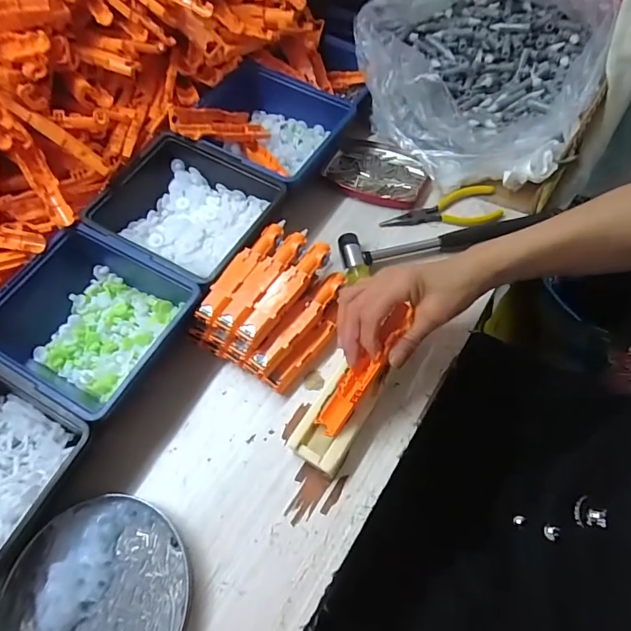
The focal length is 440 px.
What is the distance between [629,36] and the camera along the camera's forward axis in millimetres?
418

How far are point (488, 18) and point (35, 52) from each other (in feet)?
1.718

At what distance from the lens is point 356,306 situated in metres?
0.348

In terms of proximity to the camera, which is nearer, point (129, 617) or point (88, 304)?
point (129, 617)

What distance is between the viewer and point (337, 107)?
0.521 metres

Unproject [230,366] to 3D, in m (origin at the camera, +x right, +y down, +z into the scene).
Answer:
(-0.081, 0.049, 0.418)

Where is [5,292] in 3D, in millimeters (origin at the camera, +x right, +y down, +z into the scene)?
(-289, -22, 405)

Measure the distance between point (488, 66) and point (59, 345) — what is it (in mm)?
591

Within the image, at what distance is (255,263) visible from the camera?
409 mm

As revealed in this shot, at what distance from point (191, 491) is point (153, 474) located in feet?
0.125

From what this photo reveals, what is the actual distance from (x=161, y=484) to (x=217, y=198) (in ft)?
1.003

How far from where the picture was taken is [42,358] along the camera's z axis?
423mm

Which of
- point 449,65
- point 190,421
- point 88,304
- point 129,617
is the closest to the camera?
point 129,617

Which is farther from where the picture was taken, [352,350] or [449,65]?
[449,65]

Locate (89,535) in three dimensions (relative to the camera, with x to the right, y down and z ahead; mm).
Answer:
(-179, 175, 346)

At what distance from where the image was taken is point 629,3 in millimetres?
410

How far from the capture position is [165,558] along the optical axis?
0.344m

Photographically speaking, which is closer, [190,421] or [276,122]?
[190,421]

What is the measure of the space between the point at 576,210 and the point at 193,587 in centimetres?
42.6

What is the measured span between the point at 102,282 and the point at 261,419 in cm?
22.9

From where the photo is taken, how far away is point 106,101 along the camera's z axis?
1.600ft

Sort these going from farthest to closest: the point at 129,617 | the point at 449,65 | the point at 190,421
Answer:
1. the point at 449,65
2. the point at 190,421
3. the point at 129,617

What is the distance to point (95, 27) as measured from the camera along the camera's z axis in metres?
0.489
